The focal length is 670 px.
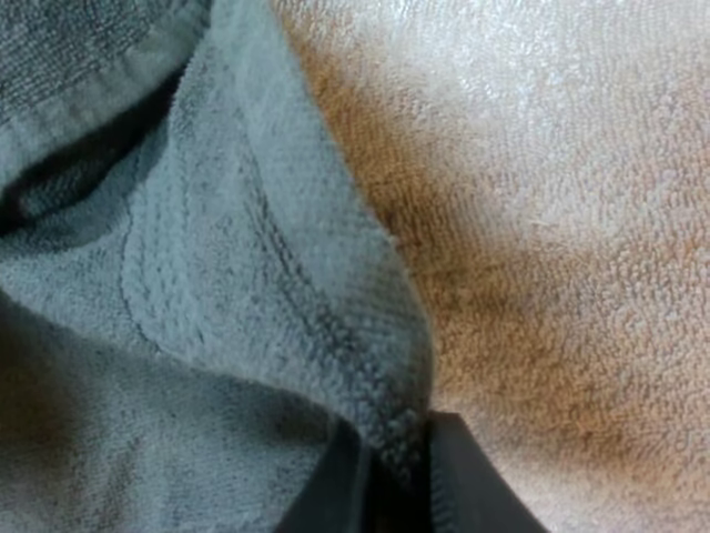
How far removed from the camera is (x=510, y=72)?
21.0cm

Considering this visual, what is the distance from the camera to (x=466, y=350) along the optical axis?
0.696ft

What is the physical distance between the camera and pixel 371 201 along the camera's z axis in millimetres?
219

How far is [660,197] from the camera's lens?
20.1cm

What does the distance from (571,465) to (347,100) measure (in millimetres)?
134

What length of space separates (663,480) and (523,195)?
93 millimetres

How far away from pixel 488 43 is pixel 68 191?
13.3 cm

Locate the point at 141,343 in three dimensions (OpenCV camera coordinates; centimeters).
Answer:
(-5.9, 1.8, 18.1)

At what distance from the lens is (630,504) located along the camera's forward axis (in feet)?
0.659

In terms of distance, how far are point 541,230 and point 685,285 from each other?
43 mm

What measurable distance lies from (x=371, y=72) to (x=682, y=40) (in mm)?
93

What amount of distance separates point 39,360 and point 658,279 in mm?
179

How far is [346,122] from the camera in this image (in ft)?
0.727

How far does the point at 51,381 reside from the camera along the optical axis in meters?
0.191

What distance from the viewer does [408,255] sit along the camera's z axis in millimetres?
217

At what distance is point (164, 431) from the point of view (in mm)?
183

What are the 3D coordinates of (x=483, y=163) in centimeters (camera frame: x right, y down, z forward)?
(3.8, -3.6, 21.2)

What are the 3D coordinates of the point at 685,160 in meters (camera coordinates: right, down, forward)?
(0.094, -0.034, 0.199)
